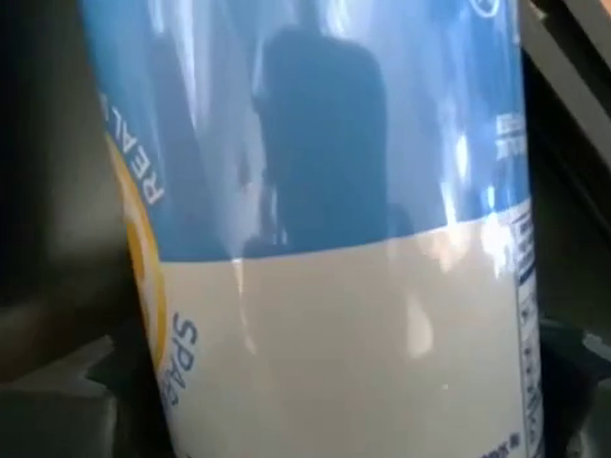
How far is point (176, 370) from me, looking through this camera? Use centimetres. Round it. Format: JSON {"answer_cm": 6}
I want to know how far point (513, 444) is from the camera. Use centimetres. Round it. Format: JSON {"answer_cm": 6}
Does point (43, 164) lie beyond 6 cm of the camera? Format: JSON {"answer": true}
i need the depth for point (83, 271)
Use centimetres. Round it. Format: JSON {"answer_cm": 11}
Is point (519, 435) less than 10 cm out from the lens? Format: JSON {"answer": true}
